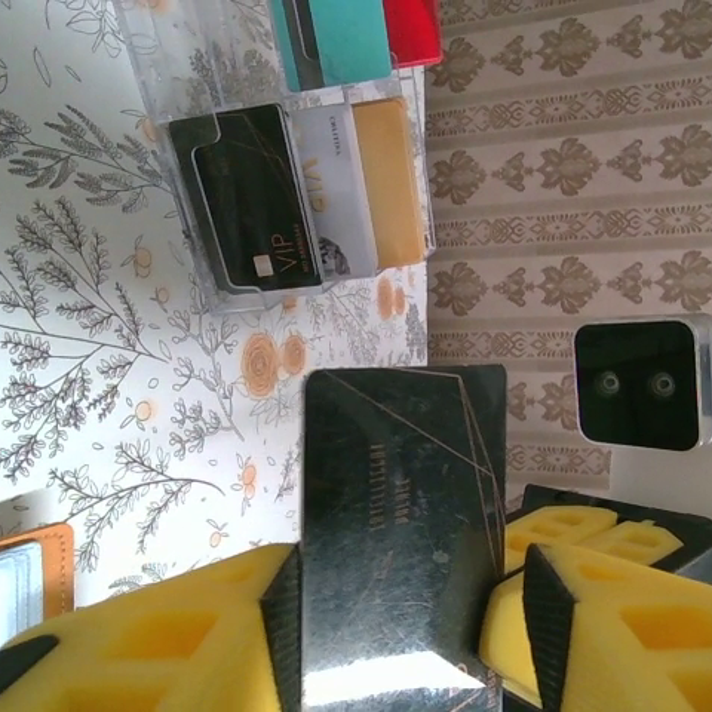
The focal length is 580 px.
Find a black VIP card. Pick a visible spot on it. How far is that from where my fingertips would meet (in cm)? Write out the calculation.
Where the fingertips would meet: pixel (421, 568), depth ≈ 9.4 cm
Black VIP card: pixel (235, 155), depth ≈ 27.4 cm
Ahead = object depth - fingertip depth = 27.4 - 9.4 = 18.0 cm
Right of the fingertips ≈ -8.5 cm
Down from the fingertips ≈ -13.1 cm
Total distance = √(ahead² + right² + down²) = √(18.0² + (-8.5)² + (-13.1)²) = 23.8 cm
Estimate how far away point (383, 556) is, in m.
0.104
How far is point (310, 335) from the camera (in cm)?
41.1
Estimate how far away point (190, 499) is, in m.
0.291
